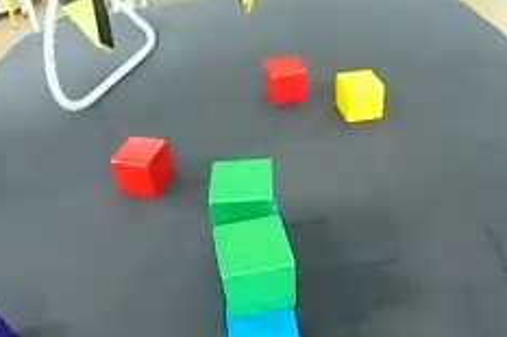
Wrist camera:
Question: Please say whether the yellow cube near (357,88) appears left or right of the red cube near (144,164) in the photo.
Answer: Right.

Question: Which way, left or right, should the green cube near (255,257) be dragged across the image to reach the red cube near (144,164)?
Answer: Left.

Question: To reach the red cube near (144,164) in this image, which way should the green cube near (255,257) go vertically?
Answer: Up.

Question: If someone dragged the yellow cube near (357,88) to the green cube near (255,257), would that drag bring the object closer to the camera or farther from it?
Answer: Closer.

Question: To reach the red cube near (144,164), which vertical direction in the picture must the yellow cube near (357,88) travel?
Answer: Down.

Question: In the robot's view, is the green cube near (255,257) narrower than 1 cm? Yes or no?
Answer: No.

Question: With the green cube near (255,257) as the destination, does the red cube near (144,164) travel closer to the camera or farther from the camera?
Answer: Closer.

